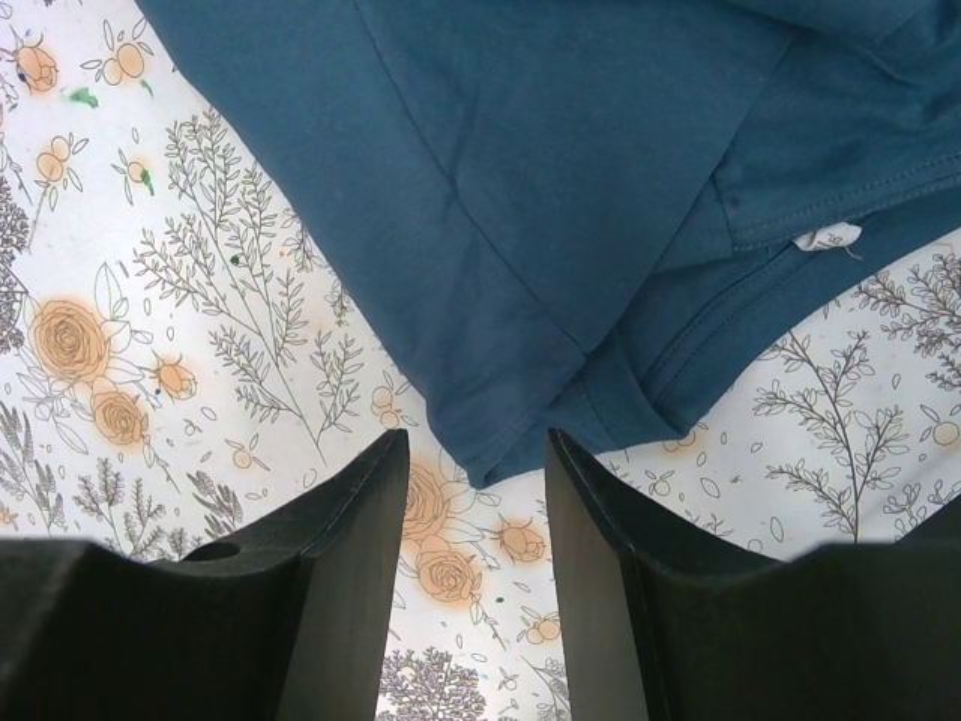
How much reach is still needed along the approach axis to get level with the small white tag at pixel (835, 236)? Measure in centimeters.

7.8

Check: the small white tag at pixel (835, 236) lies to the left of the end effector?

no

